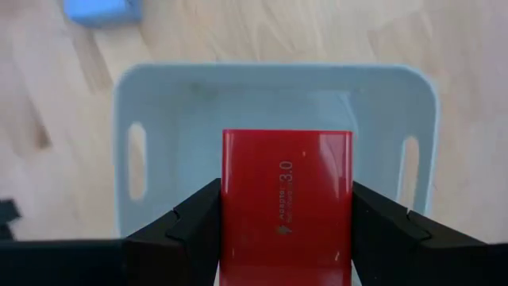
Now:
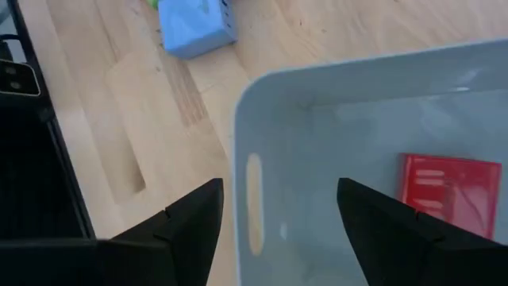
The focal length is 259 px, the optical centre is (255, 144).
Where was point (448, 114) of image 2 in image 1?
[293, 104]
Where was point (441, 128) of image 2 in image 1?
[288, 114]
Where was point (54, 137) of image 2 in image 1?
out of view
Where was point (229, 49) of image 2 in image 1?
[134, 25]
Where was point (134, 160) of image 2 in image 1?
[38, 119]
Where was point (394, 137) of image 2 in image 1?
[258, 118]
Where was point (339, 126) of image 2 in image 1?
[220, 105]
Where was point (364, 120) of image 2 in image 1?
[238, 102]
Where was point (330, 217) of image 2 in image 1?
[209, 175]
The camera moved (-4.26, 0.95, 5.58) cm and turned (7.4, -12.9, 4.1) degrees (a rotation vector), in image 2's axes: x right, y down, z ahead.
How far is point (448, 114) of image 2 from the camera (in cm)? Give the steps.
Same point in image 1: (293, 104)
Lens distortion: small
Corrected for the turn = (293, 104) rotated by (-7.4, 12.9, -4.1) degrees = (353, 132)
Parallax in x = 353 - 448 = -95 px
Pixels from centre = 353 - 255 = 98 px
Depth = (focal length * move right - pixels from centre * move ahead) / parallax = (259 * (-4.26) - 98 * 5.58) / (-95) = (-1103.34 - 546.84) / (-95) = -1650.18 / (-95) = 17.4 cm
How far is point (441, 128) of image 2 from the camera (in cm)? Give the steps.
Same point in image 1: (288, 114)
Lens distortion: small
Corrected for the turn = (288, 114) rotated by (-7.4, 12.9, -4.1) degrees = (348, 142)
Parallax in x = 348 - 441 = -93 px
Pixels from centre = 348 - 255 = 93 px
Depth = (focal length * move right - pixels from centre * move ahead) / parallax = (259 * (-4.26) - 93 * 5.58) / (-93) = (-1103.34 - 518.94) / (-93) = -1622.28 / (-93) = 17.4 cm
